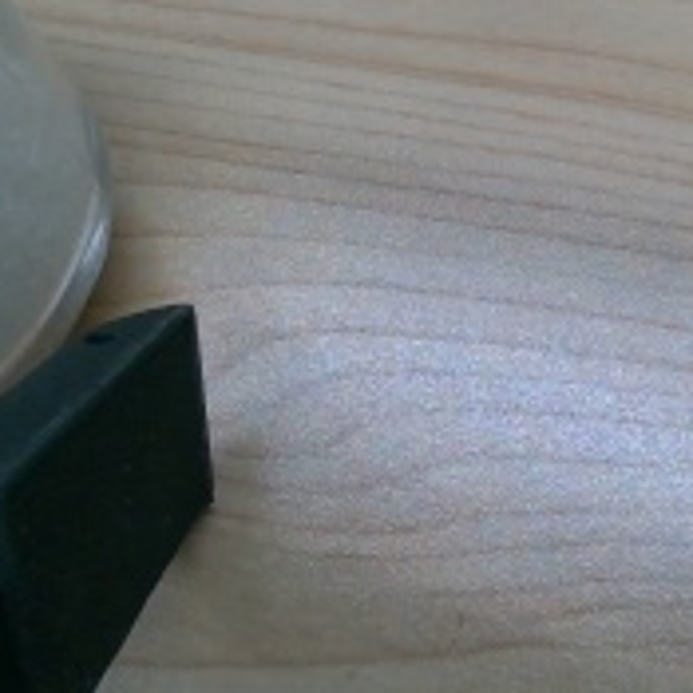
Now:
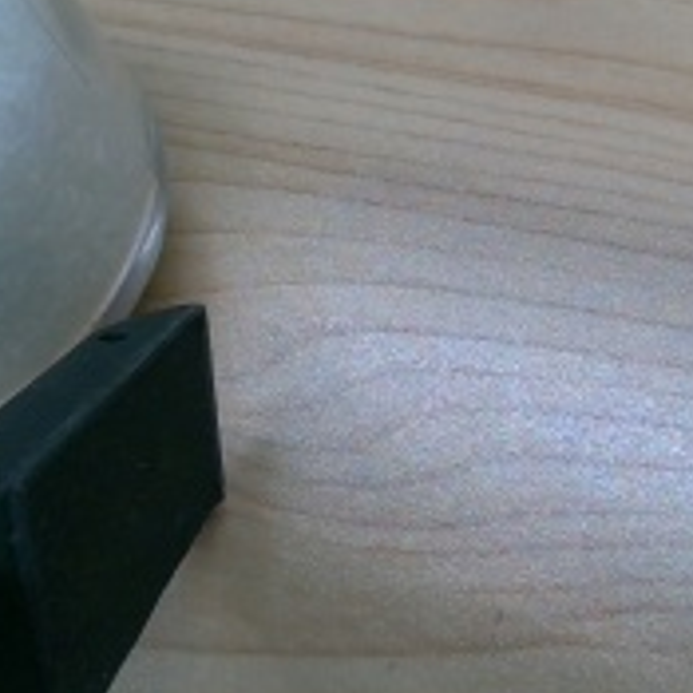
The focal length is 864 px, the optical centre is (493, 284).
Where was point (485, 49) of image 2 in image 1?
[437, 43]
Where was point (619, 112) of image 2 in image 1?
[574, 105]
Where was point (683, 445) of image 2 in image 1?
[643, 441]
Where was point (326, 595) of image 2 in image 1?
[284, 605]
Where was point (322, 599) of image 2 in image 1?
[280, 609]
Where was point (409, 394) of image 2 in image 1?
[366, 396]
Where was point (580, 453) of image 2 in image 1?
[540, 451]
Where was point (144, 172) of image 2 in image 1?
[85, 175]
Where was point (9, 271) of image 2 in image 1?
out of view
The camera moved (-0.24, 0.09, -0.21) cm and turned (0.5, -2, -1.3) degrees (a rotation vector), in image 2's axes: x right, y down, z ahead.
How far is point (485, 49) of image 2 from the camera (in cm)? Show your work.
Match in image 1: (437, 43)
Lens distortion: small
Without the rotation = (437, 43) rotated by (-0.5, 2, 1.3) degrees = (473, 51)
Disparity in x = 473 − 485 = -12 px
Pixels from centre = 473 − 493 = -20 px
Depth = (focal length × move right − pixels from centre × move ahead) ÷ disparity = (864 × (-0.24) − (-20) × (-0.21)) ÷ (-12) = (-207.36 − 4.2) ÷ (-12) = -211.56 ÷ (-12) = 17.6 cm
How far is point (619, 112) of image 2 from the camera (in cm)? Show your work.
Match in image 1: (574, 105)
Lens distortion: small
Without the rotation = (574, 105) rotated by (-0.5, 2, 1.3) degrees = (608, 114)
Disparity in x = 608 − 619 = -11 px
Pixels from centre = 608 − 493 = 115 px
Depth = (focal length × move right − pixels from centre × move ahead) ÷ disparity = (864 × (-0.24) − 115 × (-0.21)) ÷ (-11) = (-207.36 − (-24.15)) ÷ (-11) = -183.21 ÷ (-11) = 16.7 cm
